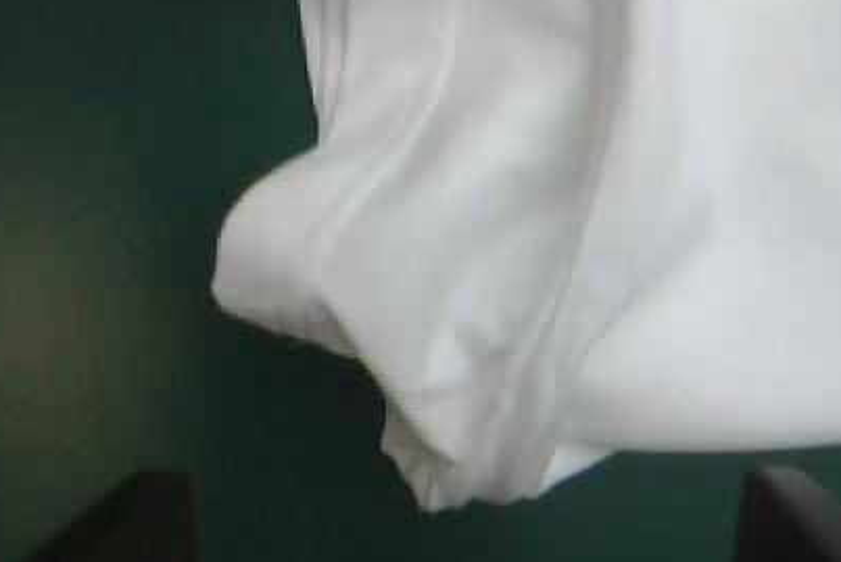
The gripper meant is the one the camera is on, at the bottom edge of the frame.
to point at the T-shirt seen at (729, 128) how must the gripper move in left right and up down
In cm, please. Positive means right and up. -> (5.8, 2.1)
depth of the T-shirt
In cm, please. -> 22.7
